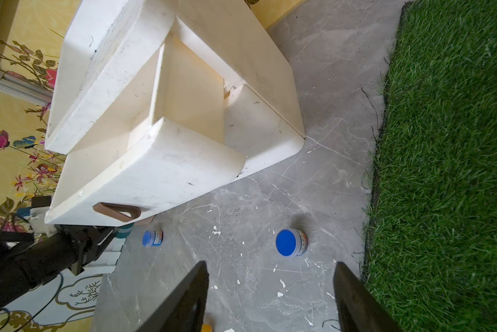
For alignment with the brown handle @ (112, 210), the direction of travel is left.
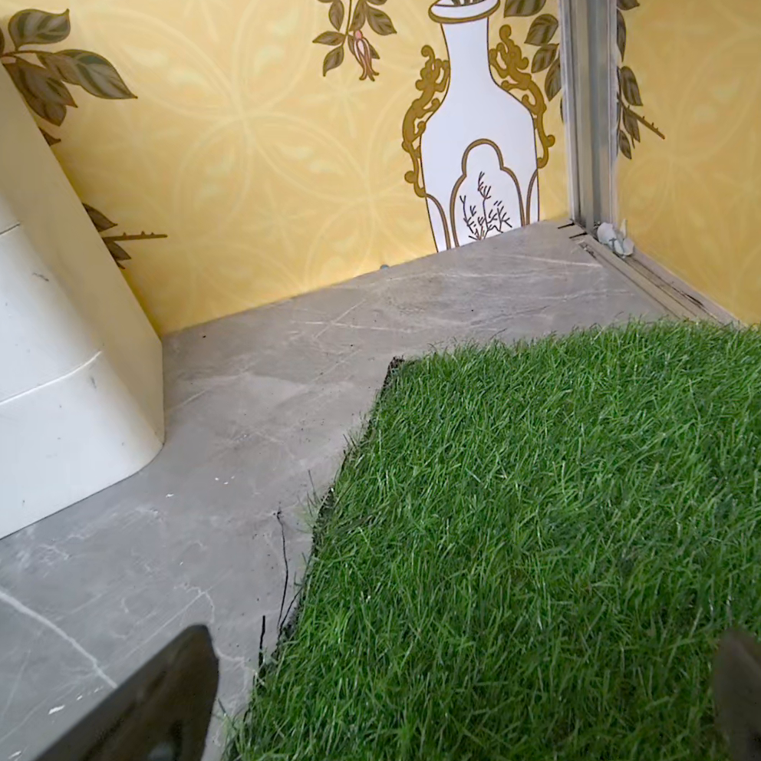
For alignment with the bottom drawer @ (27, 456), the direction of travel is left.
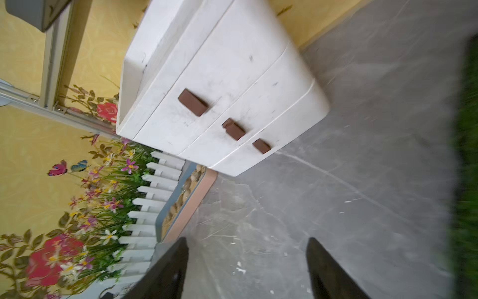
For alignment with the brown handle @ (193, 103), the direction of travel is left.
